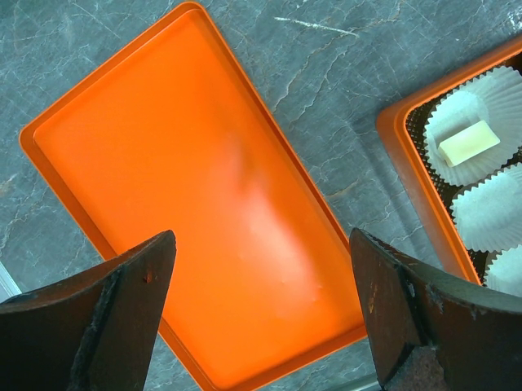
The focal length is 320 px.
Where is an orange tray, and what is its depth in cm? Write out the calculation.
Pixel: (165, 142)
Opposite edges: (102, 65), (319, 358)
Apparent span = sqrt((319 - 102)^2 + (358 - 65)^2) = 365 px
True span ≈ 33.1 cm
Distance = focal length * true span / apparent span = 320 * 33.1 / 365 = 29.0 cm
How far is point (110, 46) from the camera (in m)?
0.268
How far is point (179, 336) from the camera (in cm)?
32.1
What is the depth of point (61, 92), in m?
0.280
